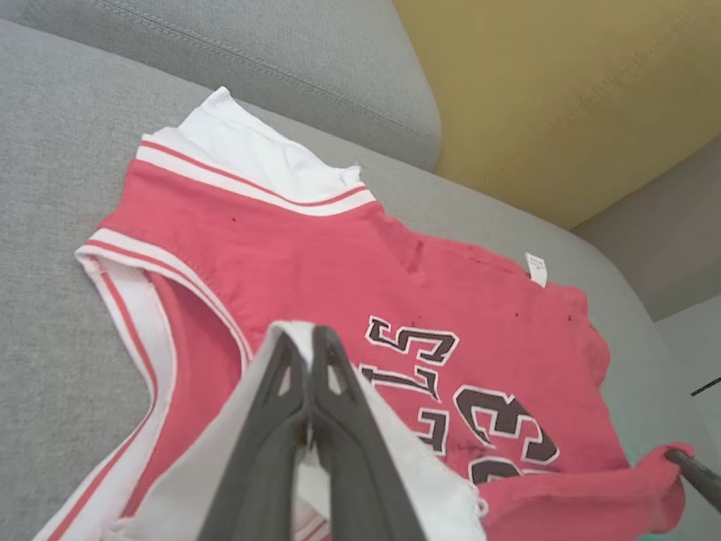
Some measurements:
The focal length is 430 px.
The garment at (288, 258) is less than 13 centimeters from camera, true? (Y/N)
N
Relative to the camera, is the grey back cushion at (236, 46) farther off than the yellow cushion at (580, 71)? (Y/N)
N
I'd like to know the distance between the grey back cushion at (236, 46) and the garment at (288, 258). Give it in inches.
12.2 inches
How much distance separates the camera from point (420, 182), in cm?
44.2 centimeters
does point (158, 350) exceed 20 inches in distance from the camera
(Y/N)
N
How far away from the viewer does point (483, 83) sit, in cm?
68.8 centimeters
